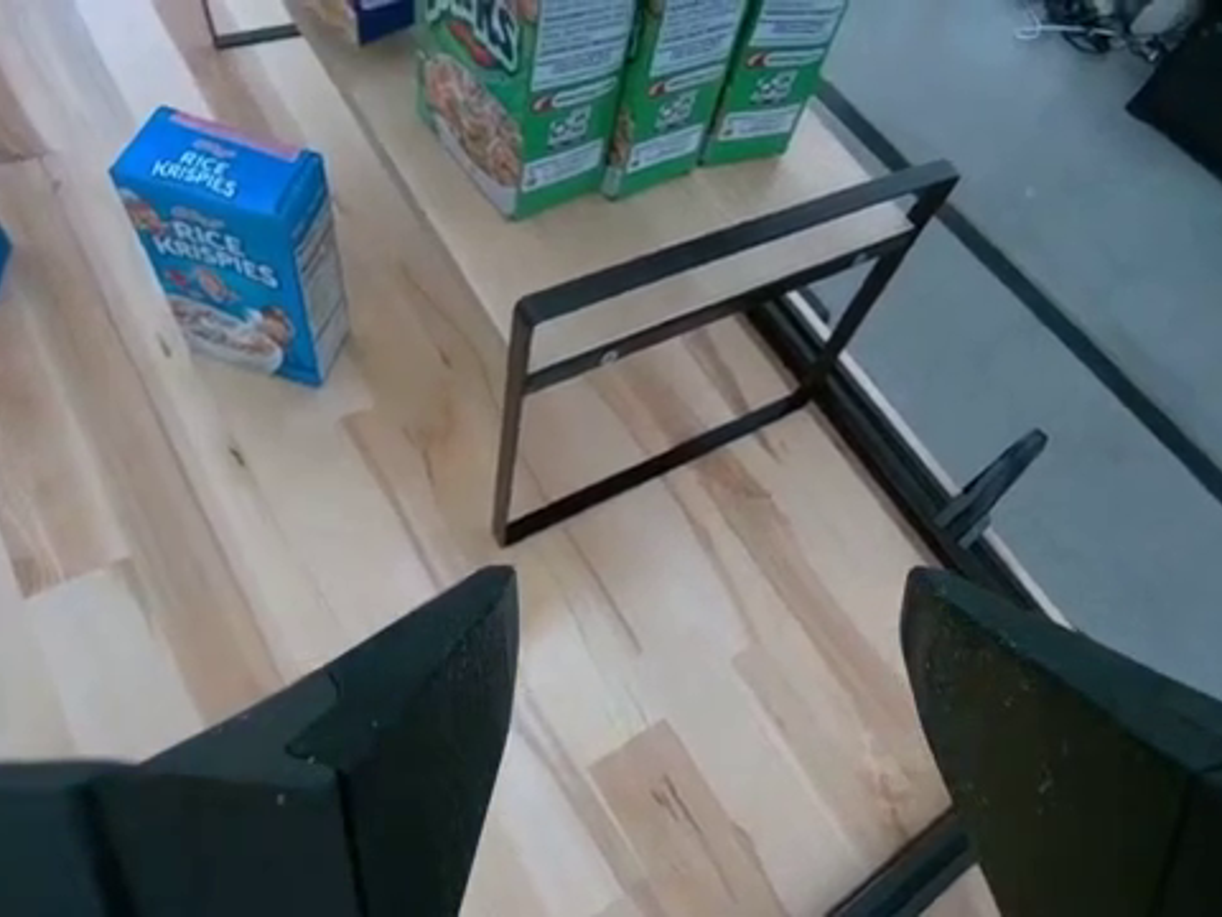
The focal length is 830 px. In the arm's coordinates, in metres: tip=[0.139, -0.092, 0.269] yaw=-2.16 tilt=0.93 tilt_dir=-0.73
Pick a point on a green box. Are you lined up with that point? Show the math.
Green box: pixel (683, 47)
Spot straight below the gripper: (545, 858)
Error right in the picture: about 0.016 m
Error up in the picture: about 0.233 m
Picture right, in the arm's axes = (cos(yaw), sin(yaw)) = (cos(-2.16), sin(-2.16)) = (-0.556, -0.831)
Picture up, in the arm's axes = (-sin(yaw), cos(yaw)) = (0.831, -0.556)
Move = error right * picture right + error up * picture up = 0.016 * (-0.556, -0.831) + 0.233 * (0.831, -0.556) = (0.185, -0.143) m
Goal = tip + move = (0.139, -0.092) + (0.185, -0.143) = (0.324, -0.235) m
Length of the move = sqrt(0.185^2 + (-0.143)^2) = 0.234 m
Lined up (within 0.02 m)? 0.234 >= 0.02, so no
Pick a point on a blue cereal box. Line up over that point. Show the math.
Blue cereal box: pixel (225, 192)
Spot straight below the gripper: (545, 858)
Error right in the picture: about -0.154 m
Error up in the picture: about 0.224 m
Picture right, in the arm's axes = (cos(yaw), sin(yaw)) = (cos(-2.16), sin(-2.16)) = (-0.556, -0.831)
Picture up, in the arm's axes = (-sin(yaw), cos(yaw)) = (0.831, -0.556)
Move = error right * picture right + error up * picture up = -0.154 * (-0.556, -0.831) + 0.224 * (0.831, -0.556) = (0.272, 0.003) m
Goal = tip + move = (0.139, -0.092) + (0.272, 0.003) = (0.411, -0.089) m
Length of the move = sqrt(0.272^2 + 0.003^2) = 0.272 m
Lined up to begin with (within 0.02 m)? 0.272 >= 0.02, so no
